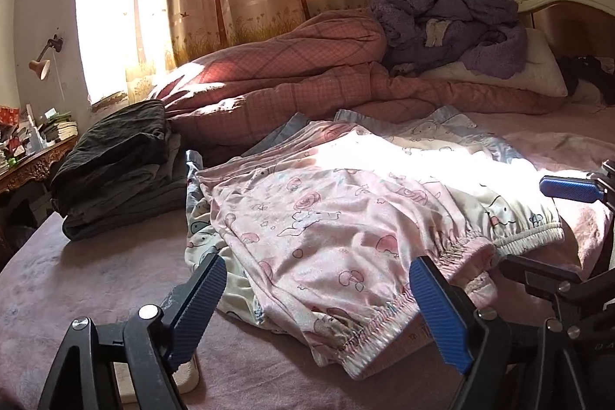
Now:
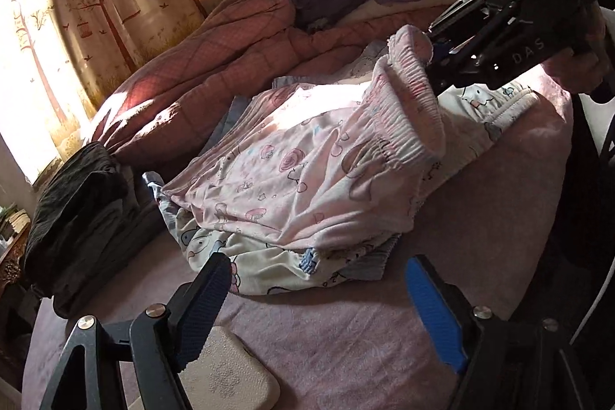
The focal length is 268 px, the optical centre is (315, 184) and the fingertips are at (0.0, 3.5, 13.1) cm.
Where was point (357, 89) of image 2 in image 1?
[402, 155]
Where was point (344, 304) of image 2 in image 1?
[276, 350]
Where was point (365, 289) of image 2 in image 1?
[296, 349]
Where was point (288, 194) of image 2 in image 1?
[283, 233]
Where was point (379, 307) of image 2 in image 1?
[297, 368]
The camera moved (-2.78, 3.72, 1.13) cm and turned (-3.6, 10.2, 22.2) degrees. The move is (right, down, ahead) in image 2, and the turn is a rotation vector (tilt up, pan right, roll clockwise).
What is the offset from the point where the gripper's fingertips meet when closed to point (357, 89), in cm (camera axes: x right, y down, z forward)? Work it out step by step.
Same point in image 1: (402, 155)
Lens distortion: too large to triangulate
Estimated depth ≈ 32.3 cm
Right of the camera ≈ 5.3 cm
Down from the camera ≈ -12.2 cm
Offset = (right, down, depth) − fingertips = (5.3, -12.2, 32.3) − (0.0, 3.5, 13.1) = (5.3, -15.7, 19.2) cm
Between the fingers? no
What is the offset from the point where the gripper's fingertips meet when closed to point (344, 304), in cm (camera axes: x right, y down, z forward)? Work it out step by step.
Same point in image 1: (276, 350)
Lens distortion: significant, but it mostly cancels in the depth
With the camera's turn undone = (276, 350) rotated by (3.6, -10.2, -22.2) degrees = (292, 342)
Disparity in x = 292 − 344 = -52 px
Pixels from centre = 292 − 315 = -23 px
Depth = (focal length × move right − pixels from centre × move ahead) / disparity = (268 × (-2.78) − (-23) × 1.13) / (-52) = (-745.04 − (-25.99)) / (-52) = -719.05 / (-52) = 13.8 cm
Right of the camera ≈ 1.6 cm
Down from the camera ≈ 6.6 cm
Offset = (right, down, depth) − fingertips = (1.6, 6.6, 13.8) − (0.0, 3.5, 13.1) = (1.6, 3.1, 0.7) cm
Between the fingers? no
